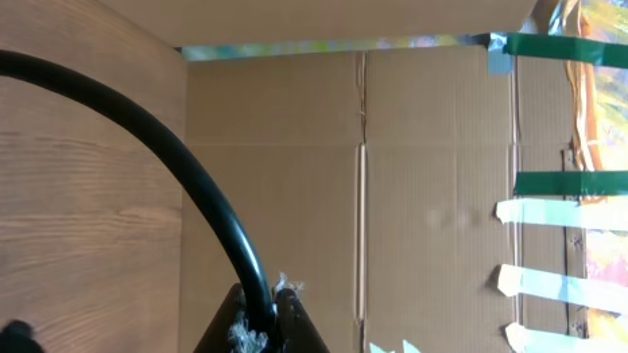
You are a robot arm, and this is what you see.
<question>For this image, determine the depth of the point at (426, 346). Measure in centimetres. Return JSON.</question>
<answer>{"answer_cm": 95.3}</answer>
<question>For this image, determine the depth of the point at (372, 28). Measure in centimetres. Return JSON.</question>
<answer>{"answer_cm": 87.7}</answer>
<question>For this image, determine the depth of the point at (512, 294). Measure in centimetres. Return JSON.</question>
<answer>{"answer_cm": 92.6}</answer>
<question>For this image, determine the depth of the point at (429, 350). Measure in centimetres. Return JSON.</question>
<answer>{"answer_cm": 95.3}</answer>
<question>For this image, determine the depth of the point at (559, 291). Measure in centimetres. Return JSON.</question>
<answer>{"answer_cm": 91.2}</answer>
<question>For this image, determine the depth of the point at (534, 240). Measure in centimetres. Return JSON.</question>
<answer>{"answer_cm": 92.0}</answer>
